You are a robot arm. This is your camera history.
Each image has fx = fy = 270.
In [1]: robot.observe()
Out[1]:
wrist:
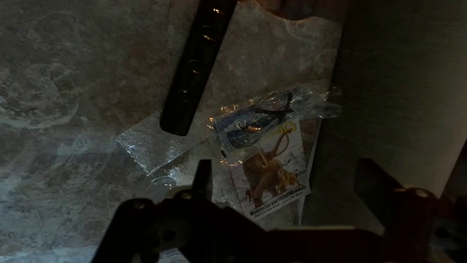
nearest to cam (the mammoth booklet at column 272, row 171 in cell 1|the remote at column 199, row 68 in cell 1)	the remote
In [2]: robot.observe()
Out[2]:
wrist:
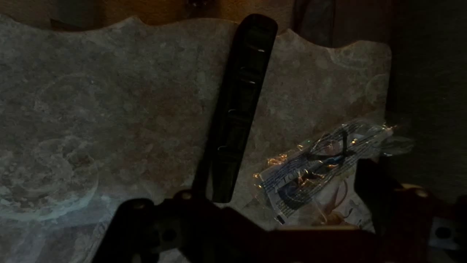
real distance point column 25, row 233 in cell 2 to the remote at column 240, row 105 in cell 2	10.8 in
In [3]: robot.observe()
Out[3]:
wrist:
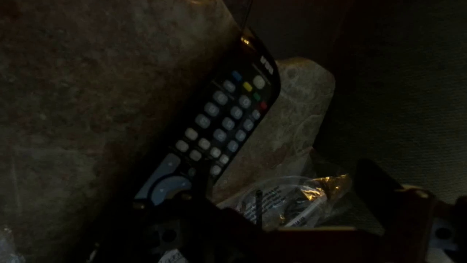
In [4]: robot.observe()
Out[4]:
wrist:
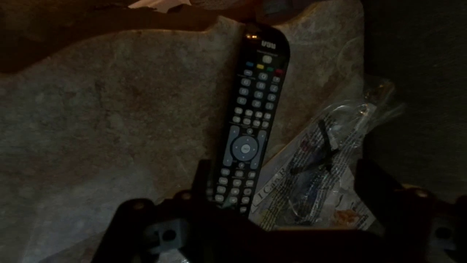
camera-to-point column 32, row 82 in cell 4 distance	7.7 in
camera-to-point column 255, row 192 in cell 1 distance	20.3 in
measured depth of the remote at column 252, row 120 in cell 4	10.0 in
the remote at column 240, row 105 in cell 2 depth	12.4 in
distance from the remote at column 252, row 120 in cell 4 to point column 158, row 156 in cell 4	3.8 in
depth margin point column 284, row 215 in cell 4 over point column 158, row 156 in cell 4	2.0 in
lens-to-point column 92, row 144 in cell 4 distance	8.9 in
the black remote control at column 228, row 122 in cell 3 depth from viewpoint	6.5 in
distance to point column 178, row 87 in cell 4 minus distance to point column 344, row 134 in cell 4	-1.8 in
